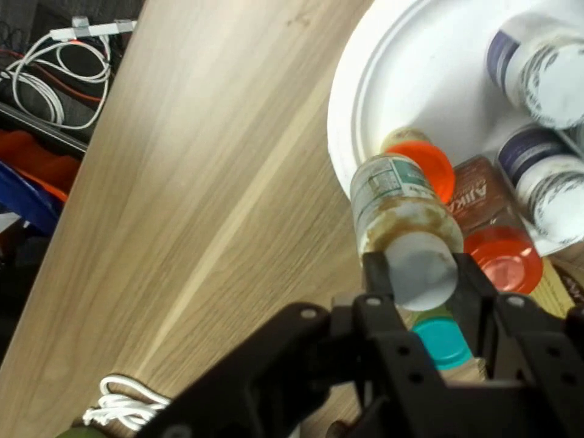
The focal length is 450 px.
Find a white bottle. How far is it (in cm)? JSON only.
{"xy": [551, 70], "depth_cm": 20.6}
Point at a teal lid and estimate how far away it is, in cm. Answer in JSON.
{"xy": [437, 330], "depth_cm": 33.7}
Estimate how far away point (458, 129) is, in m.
0.308
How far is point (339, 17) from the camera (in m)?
0.281
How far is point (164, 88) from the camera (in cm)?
31.5
